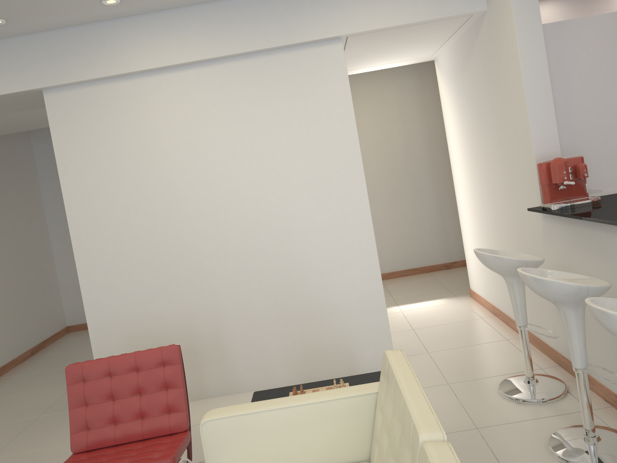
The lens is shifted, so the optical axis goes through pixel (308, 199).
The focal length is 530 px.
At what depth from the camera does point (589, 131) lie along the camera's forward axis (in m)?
3.97

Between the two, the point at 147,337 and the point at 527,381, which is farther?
the point at 147,337

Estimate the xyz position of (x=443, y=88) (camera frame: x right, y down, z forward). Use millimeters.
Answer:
(1495, -1227, 5894)

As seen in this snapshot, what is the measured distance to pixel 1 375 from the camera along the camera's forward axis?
20.5 ft

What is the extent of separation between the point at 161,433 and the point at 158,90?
2.60m

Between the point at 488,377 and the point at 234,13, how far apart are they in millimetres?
3421

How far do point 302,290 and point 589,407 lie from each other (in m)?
2.25

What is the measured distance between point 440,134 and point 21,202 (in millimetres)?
5955

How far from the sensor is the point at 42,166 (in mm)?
7860

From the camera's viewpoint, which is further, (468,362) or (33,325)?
(33,325)

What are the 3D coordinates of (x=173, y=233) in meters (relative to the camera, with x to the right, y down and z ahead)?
(-1.12, 0.27, 4.42)

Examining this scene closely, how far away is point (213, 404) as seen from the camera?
435 centimetres

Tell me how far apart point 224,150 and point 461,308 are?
3.17m

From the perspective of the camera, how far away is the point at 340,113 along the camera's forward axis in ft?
14.3

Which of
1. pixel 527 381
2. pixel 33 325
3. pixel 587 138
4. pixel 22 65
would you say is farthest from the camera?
pixel 33 325

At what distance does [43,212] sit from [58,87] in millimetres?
4085

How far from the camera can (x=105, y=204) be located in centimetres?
442

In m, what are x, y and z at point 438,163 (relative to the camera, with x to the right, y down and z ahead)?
(1.90, -0.53, 7.81)

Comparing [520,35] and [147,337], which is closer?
[520,35]

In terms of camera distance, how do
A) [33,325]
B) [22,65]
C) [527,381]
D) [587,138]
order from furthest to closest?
[33,325]
[22,65]
[587,138]
[527,381]

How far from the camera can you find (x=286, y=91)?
436 centimetres

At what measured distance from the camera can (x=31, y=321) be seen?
707cm

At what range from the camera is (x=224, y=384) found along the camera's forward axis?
176 inches
